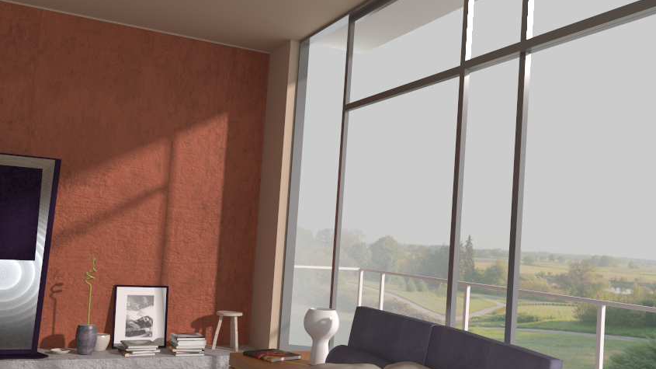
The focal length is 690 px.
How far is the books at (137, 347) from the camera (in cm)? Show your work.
Edges: (122, 345), (157, 346)
True size: about 30.1 cm
Apparent size = sqrt((157 - 122)^2 + (346 - 345)^2) = 35 px
Depth = focal length * true size / apparent size = 690 * 30.1 / 35 = 593.4 cm
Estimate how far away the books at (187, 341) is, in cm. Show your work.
Edges: (168, 340), (205, 340)
True size: about 32.6 cm
Apparent size = 205 - 168 = 37 px
Depth = focal length * true size / apparent size = 690 * 32.6 / 37 = 607.9 cm
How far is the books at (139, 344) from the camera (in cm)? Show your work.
Edges: (122, 345), (157, 345)
True size: about 29.4 cm
Apparent size = 157 - 122 = 35 px
Depth = focal length * true size / apparent size = 690 * 29.4 / 35 = 579.6 cm
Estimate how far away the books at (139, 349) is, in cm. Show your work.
Edges: (119, 350), (159, 349)
True size: about 34.7 cm
Apparent size = sqrt((159 - 119)^2 + (350 - 349)^2) = 40 px
Depth = focal length * true size / apparent size = 690 * 34.7 / 40 = 598.6 cm
